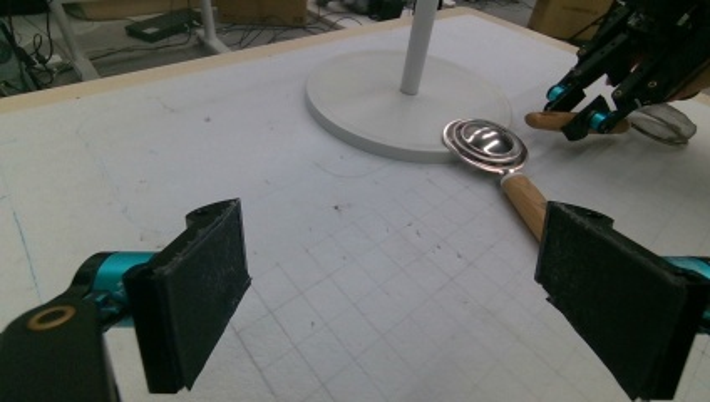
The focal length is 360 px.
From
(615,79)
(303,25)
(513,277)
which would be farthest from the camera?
(303,25)

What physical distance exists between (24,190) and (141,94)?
13.8 cm

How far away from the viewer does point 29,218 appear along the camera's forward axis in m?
0.23

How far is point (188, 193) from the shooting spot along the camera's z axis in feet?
0.83

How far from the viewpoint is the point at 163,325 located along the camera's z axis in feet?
0.20

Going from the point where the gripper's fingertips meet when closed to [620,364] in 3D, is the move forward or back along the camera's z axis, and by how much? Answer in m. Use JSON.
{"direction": "back", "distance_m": 0.043}

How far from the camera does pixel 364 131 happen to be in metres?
0.31

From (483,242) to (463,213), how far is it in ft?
0.09

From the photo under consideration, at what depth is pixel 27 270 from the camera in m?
0.20

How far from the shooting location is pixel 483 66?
46.8 cm

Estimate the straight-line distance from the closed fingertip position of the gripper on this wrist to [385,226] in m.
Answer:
0.14

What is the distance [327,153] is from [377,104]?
81 mm

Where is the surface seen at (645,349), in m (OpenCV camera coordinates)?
(0.052, 0.026, 0.064)

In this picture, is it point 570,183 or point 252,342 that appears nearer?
point 252,342

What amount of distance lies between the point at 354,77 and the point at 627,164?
0.901 feet

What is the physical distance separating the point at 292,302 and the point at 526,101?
1.148 feet

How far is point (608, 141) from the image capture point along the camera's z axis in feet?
1.19

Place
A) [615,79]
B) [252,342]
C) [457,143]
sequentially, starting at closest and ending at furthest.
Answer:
[252,342], [457,143], [615,79]

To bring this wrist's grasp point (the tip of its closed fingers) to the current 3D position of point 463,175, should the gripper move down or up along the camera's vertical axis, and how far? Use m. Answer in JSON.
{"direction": "up", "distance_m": 0.029}

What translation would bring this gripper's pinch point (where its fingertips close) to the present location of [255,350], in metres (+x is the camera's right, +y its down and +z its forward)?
(-0.059, 0.067, 0.067)

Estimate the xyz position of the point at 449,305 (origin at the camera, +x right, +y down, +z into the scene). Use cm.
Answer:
(5.4, 6.0, 21.0)

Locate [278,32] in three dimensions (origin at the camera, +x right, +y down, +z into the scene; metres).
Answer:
(-0.434, -0.955, 2.055)

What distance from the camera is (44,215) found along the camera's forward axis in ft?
0.75

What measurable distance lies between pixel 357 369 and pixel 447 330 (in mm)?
54

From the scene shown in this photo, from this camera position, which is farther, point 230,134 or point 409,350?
point 230,134

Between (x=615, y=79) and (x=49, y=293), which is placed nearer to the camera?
(x=49, y=293)

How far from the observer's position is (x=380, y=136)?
1.010 feet
